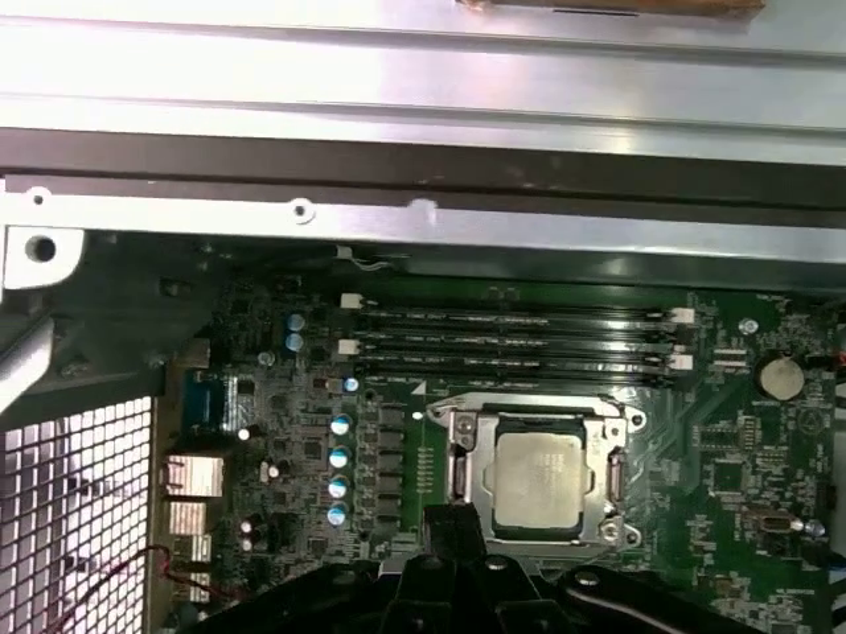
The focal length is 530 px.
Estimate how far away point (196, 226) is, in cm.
9.9
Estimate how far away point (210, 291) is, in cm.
19.5
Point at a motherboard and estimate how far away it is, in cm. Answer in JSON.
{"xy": [639, 429], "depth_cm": 24.7}
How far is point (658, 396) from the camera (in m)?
0.247
